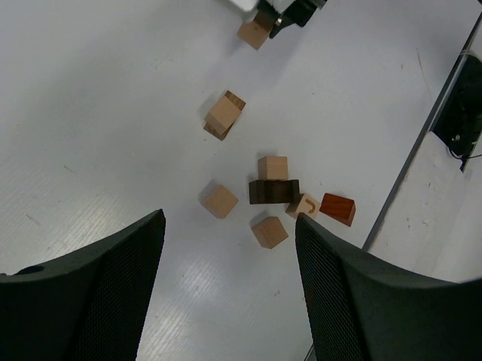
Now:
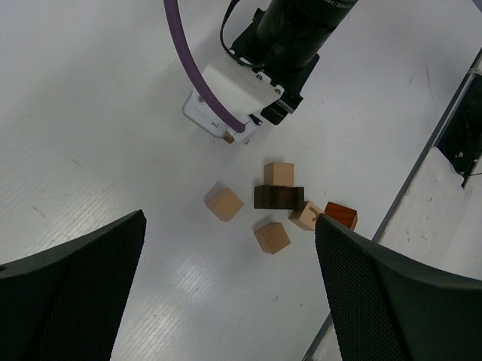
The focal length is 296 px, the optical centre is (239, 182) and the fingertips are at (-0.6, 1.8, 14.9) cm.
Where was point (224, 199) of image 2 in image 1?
[219, 197]
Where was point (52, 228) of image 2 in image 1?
[47, 235]
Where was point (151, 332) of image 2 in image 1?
[153, 334]
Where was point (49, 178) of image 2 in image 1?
[41, 186]
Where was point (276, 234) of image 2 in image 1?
[273, 228]
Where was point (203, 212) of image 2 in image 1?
[199, 211]
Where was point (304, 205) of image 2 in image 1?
[300, 198]
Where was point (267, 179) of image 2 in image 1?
[261, 174]
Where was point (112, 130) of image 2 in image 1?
[102, 134]
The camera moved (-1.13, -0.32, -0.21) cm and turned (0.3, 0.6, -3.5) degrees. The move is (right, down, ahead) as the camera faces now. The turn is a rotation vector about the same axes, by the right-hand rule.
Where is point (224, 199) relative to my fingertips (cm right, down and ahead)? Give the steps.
Same point in image 1: (219, 197)
Lens distortion: small
Without the rotation = (219, 197) rotated by (-0.3, -0.6, 3.5) degrees = (215, 197)
Disparity in x = 215 - 224 = -9 px, too small to triangulate
Depth: about 35.2 cm
Right of the camera = (x - centre x) * depth / focal length = (224 - 239) * 35.2 / 296 = -1.8 cm
Down from the camera = (y - centre y) * depth / focal length = (199 - 182) * 35.2 / 296 = 2.0 cm
Offset = (right, down, depth) - fingertips = (-1.8, 2.0, 35.2) - (-0.6, 1.8, 14.9) = (-1.2, 0.2, 20.3) cm
Between the fingers? no
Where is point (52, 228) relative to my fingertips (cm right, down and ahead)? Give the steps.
Same point in image 1: (47, 235)
Lens distortion: small, but the shift is too small to rely on once the turn is undone
Depth: about 31.6 cm
Right of the camera: about -20.3 cm
Down from the camera: about 5.0 cm
Offset = (right, down, depth) - fingertips = (-20.3, 5.0, 31.6) - (-0.6, 1.8, 14.9) = (-19.7, 3.2, 16.7) cm
Between the fingers? no
